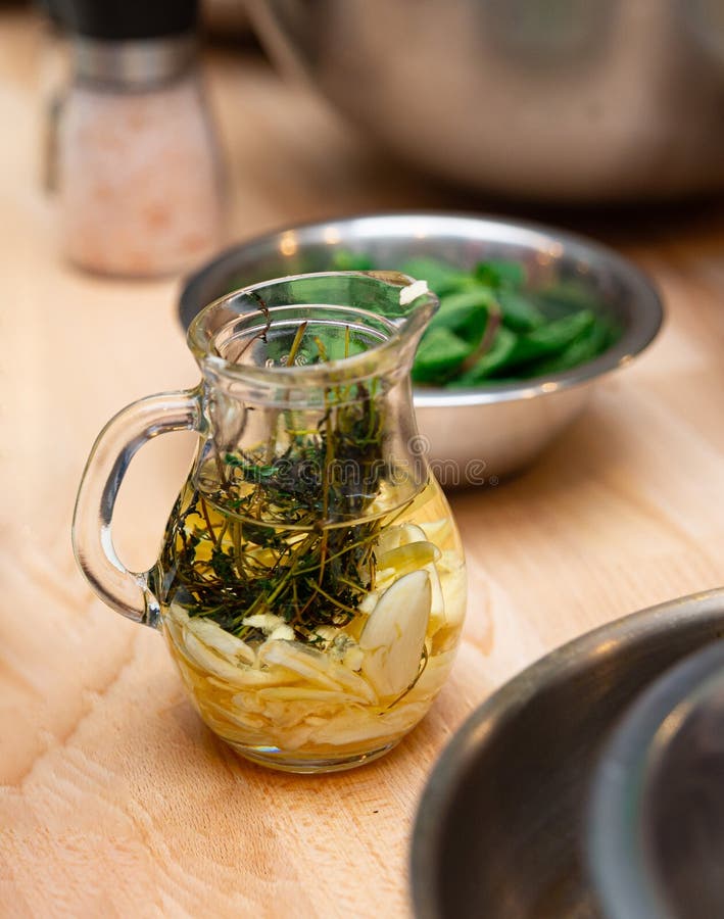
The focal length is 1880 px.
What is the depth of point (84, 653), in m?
0.478
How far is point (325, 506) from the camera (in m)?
0.394
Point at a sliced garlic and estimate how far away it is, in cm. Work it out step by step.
Position in the image: (397, 634)
Opposite edges: (380, 694), (416, 571)
Size in pixels = sqrt((416 - 380)**2 + (694 - 571)**2) = 128 px
Actual size ~ 2.7 cm
Distance = focal length * actual size / size in pixels = 1880 * 2.7 / 128 = 39.7 cm
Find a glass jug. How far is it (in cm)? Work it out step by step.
Position in the image: (294, 522)
Opposite edges: (286, 281), (302, 771)
Size in pixels = sqrt((302 - 286)**2 + (771 - 281)**2) = 490 px
Actual size ~ 10.5 cm
Distance = focal length * actual size / size in pixels = 1880 * 10.5 / 490 = 40.3 cm
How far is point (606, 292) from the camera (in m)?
0.607
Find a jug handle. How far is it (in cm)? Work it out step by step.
Position in the image: (107, 491)
Opposite edges: (101, 597), (146, 397)
Size in pixels = sqrt((146 - 101)**2 + (597 - 397)**2) = 205 px
Actual size ~ 4.6 cm
Distance = focal length * actual size / size in pixels = 1880 * 4.6 / 205 = 42.2 cm
